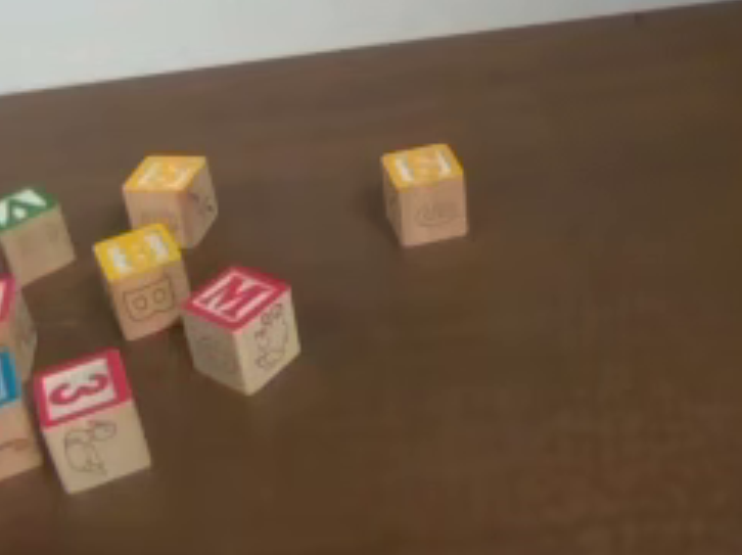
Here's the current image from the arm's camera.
I'm about to grab the block at <90, 427>. How wide is it, in mm? Roughly is fine. Format: JSON
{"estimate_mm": 30}

